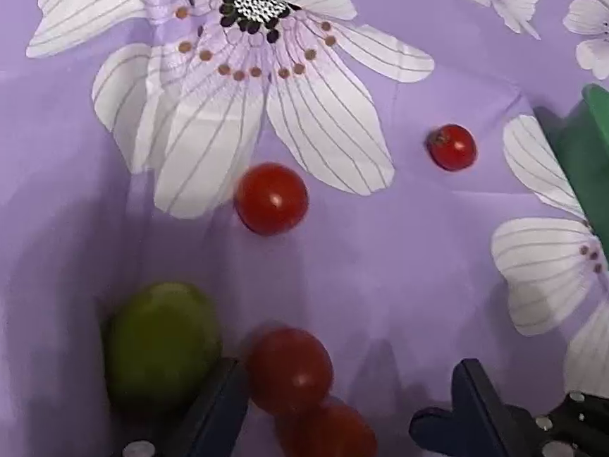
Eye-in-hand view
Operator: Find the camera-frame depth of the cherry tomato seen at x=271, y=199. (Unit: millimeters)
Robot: Approximately 155 millimeters.
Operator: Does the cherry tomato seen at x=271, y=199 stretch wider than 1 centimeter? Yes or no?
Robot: Yes.
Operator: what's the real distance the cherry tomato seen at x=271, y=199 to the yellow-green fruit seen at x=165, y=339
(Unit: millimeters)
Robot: Approximately 71 millimeters.
